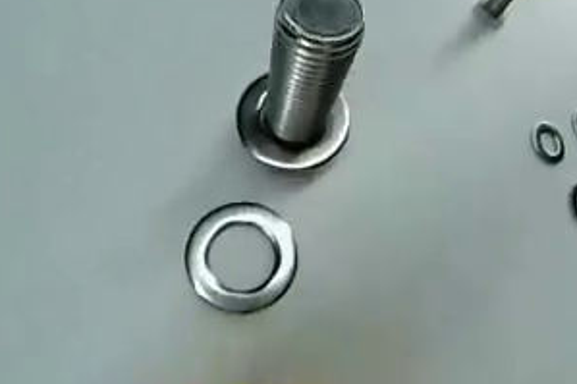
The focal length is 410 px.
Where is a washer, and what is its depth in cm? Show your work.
Location: (240, 213)
Endpoints: (186, 257), (296, 257)
Apparent size = 296 - 186 = 110 px
Real size ≈ 3.6 cm
Depth = focal length * real size / apparent size = 410 * 3.6 / 110 = 13.4 cm
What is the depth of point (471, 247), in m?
0.13
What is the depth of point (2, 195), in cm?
13.6
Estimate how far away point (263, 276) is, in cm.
13.1
